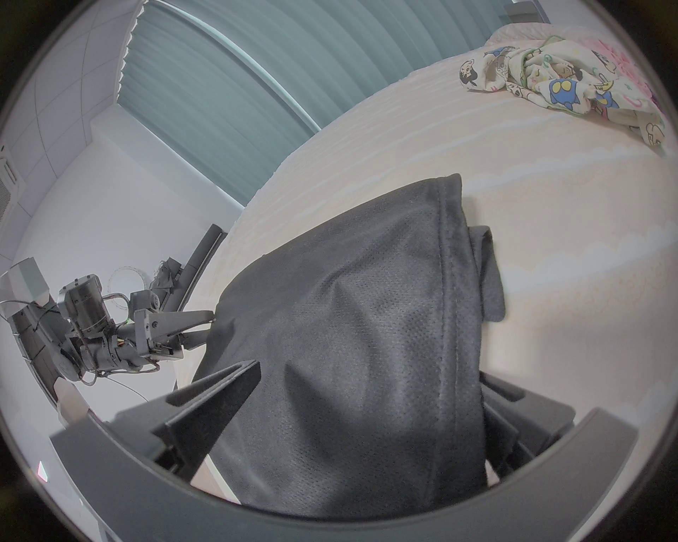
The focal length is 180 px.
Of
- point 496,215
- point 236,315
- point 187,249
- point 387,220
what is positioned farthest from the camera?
point 187,249

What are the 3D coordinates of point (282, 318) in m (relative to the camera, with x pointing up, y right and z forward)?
(-0.041, -0.049, 0.154)

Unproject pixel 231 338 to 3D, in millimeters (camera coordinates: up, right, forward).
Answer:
(-83, -133, 201)

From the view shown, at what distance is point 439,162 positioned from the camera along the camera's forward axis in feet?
0.462

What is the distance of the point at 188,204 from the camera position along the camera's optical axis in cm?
177.1

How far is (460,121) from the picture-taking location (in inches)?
5.97

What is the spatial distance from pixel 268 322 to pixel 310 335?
0.195 feet

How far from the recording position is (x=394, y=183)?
0.550ft

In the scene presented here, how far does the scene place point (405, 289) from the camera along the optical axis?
9.9 cm

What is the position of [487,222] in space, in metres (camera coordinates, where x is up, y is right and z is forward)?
(0.029, 0.089, 0.088)

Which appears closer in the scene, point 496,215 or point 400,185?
point 496,215

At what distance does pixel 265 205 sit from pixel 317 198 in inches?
15.00

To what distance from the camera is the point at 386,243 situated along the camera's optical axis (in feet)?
0.411

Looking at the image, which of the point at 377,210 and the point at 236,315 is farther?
the point at 236,315

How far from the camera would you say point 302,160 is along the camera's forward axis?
0.624 meters

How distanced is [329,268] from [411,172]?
125 mm

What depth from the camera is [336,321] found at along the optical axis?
12.6 centimetres

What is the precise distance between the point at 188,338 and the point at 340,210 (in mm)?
275

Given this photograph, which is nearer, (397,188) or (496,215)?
(496,215)

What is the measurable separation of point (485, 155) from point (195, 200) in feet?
8.774

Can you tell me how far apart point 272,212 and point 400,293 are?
1.366ft

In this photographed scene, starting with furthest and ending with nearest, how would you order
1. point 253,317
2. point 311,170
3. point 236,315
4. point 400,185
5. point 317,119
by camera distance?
1. point 317,119
2. point 311,170
3. point 236,315
4. point 253,317
5. point 400,185

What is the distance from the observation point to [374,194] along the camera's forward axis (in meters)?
0.179
